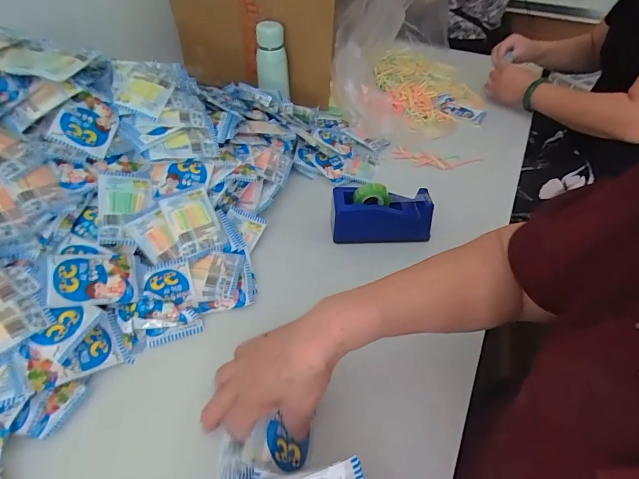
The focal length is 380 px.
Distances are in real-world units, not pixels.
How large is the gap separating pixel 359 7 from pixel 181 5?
369 mm

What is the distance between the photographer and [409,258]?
726mm

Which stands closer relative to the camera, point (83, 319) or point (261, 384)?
point (261, 384)

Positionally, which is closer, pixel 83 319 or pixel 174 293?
pixel 83 319

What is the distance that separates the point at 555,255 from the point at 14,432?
515 millimetres

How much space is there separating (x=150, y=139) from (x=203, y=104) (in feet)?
0.362

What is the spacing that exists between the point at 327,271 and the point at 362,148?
10.57 inches

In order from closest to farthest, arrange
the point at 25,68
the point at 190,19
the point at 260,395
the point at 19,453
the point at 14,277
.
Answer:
the point at 260,395 → the point at 19,453 → the point at 14,277 → the point at 25,68 → the point at 190,19

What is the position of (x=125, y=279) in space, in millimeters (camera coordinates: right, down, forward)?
(-239, 49, 464)

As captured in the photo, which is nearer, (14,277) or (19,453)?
(19,453)

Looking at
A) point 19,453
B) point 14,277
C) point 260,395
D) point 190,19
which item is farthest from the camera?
point 190,19

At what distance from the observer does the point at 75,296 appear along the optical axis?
0.425m

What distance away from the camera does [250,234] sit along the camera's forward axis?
56.5cm

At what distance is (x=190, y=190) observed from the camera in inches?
21.44

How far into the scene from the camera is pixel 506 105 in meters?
0.863

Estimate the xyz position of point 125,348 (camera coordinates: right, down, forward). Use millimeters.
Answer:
(-225, 126, 438)

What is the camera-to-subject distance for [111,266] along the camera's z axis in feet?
1.515

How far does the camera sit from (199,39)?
857 millimetres

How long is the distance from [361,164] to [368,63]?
0.230 m

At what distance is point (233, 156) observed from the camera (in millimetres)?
589

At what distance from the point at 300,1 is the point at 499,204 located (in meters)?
0.576

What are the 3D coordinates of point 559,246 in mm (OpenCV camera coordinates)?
(190, 5, 298)

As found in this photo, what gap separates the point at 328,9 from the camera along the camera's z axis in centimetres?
82.5
